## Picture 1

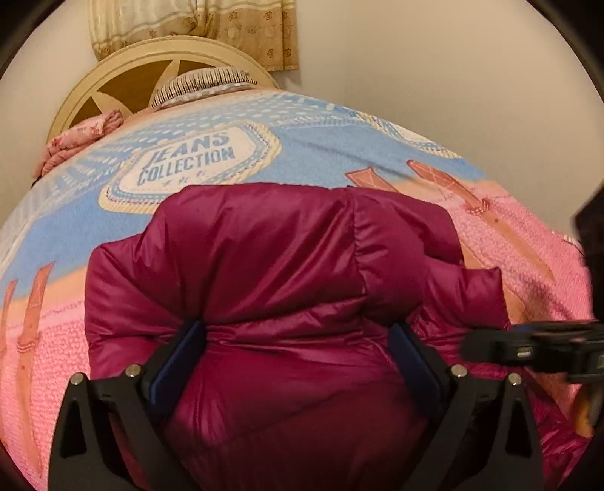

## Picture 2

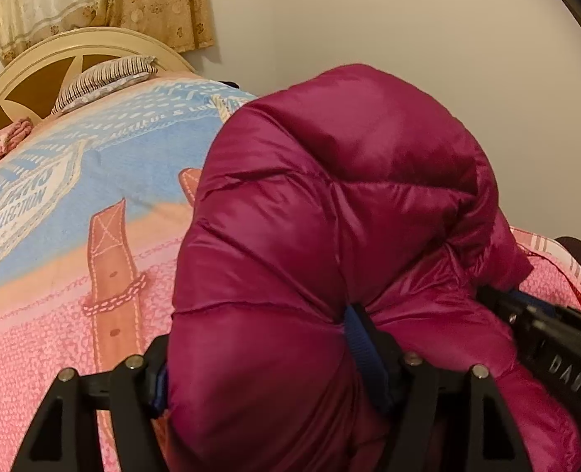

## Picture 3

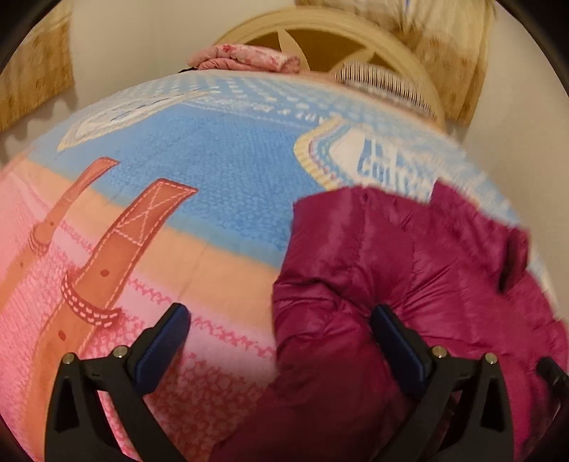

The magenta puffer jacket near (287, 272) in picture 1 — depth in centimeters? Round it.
11

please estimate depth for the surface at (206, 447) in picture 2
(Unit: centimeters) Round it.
6

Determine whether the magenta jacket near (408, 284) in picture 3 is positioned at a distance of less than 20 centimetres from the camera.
Yes

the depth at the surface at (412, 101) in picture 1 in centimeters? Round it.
105

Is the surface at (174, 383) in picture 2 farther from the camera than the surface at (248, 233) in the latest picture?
No

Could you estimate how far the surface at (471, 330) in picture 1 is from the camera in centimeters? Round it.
9

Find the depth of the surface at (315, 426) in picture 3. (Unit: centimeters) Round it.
6

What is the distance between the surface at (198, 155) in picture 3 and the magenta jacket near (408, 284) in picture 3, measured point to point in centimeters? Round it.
22

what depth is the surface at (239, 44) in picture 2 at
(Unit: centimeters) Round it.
137

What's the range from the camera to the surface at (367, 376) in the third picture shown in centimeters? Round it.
8

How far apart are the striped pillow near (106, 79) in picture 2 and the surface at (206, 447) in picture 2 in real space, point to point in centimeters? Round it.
147

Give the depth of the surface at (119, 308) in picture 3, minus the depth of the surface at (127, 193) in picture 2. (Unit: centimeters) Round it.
-14

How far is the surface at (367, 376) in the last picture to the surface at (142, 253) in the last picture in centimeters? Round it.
15

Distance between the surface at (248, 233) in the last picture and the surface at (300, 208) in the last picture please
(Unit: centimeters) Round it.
4

